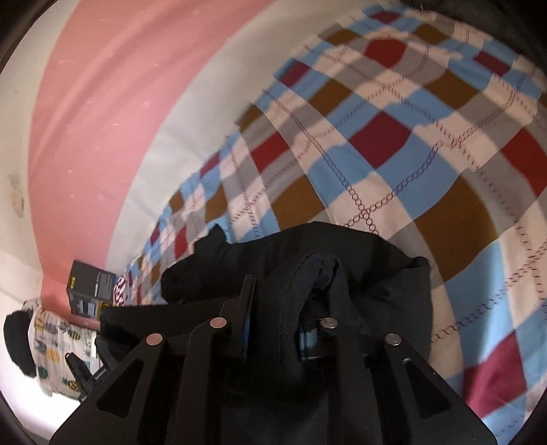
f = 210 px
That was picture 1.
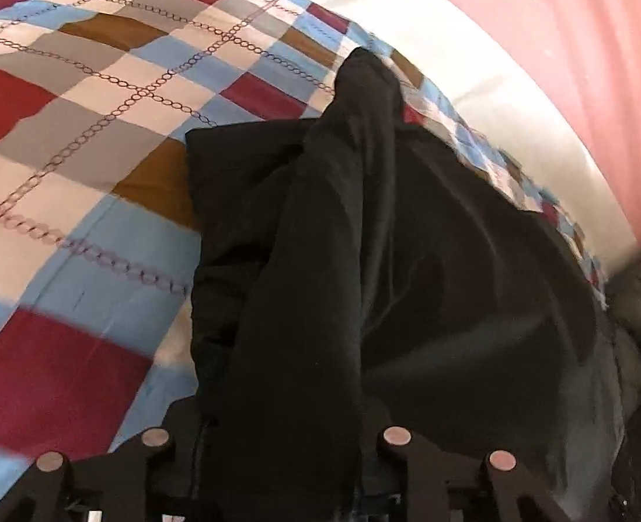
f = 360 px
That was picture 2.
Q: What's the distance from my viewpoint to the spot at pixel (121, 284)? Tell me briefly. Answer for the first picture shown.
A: Roughly 0.776 m from the viewpoint.
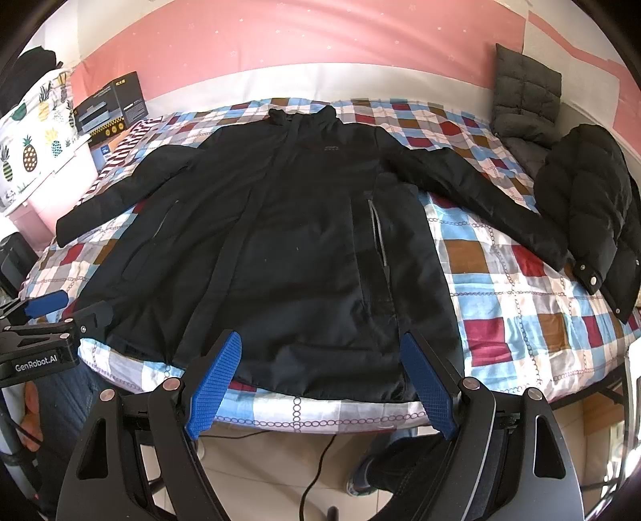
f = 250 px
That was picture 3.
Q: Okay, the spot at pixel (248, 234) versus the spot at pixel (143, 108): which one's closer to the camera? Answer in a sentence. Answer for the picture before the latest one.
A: The spot at pixel (248, 234) is closest.
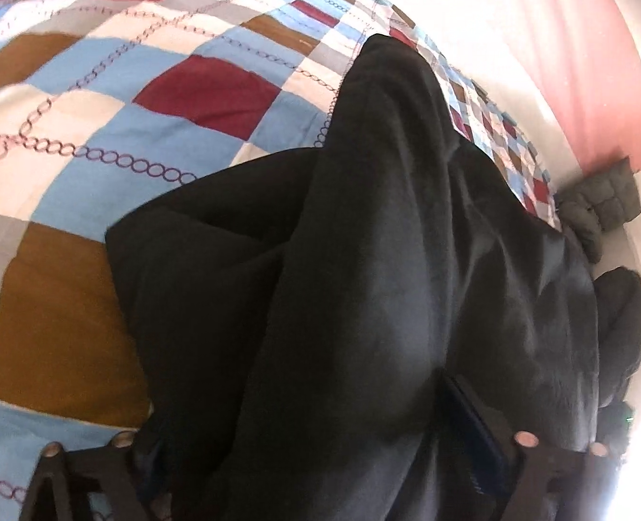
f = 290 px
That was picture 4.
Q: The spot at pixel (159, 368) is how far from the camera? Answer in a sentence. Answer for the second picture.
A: That's 0.149 m.
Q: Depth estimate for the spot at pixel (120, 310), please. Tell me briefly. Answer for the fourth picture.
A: About 0.091 m from the camera.
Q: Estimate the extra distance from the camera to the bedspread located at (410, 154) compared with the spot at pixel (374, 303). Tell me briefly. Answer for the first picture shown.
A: By about 0.053 m.
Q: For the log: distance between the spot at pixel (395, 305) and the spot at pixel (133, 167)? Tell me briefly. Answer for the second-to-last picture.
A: ~0.812 m
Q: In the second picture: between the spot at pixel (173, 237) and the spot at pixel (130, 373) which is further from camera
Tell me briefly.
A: the spot at pixel (173, 237)
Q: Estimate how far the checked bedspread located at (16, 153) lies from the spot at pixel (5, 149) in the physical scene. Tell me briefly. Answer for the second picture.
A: Estimated: 0.010 m.
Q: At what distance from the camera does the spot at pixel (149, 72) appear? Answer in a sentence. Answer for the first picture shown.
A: That's 0.314 m.
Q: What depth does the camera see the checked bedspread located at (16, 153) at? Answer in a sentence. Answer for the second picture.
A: The camera is 0.146 m from the checked bedspread located at (16, 153).
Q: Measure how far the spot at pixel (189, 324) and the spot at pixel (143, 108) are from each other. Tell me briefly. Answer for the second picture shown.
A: About 0.161 m apart.
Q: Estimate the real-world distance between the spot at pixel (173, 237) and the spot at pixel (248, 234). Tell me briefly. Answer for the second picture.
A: About 0.059 m apart.
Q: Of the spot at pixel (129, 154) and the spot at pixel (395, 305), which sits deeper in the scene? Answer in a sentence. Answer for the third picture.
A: I think the spot at pixel (129, 154).
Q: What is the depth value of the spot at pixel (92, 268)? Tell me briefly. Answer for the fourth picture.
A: 0.090 m or so.
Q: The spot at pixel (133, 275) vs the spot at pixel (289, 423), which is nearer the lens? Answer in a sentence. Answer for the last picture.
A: The spot at pixel (289, 423) sits closer.
